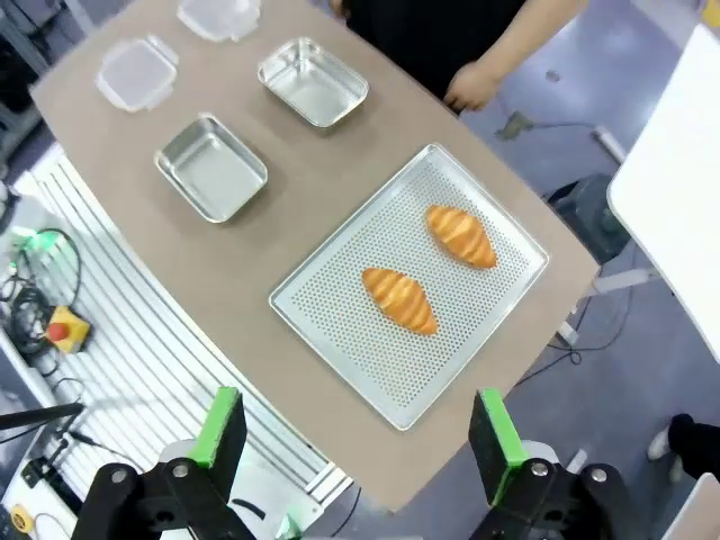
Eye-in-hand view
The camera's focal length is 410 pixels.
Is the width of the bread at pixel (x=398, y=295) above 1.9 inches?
Yes.

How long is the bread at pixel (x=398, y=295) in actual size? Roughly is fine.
Approximately 5 inches.

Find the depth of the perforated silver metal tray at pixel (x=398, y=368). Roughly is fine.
Approximately 25 inches.

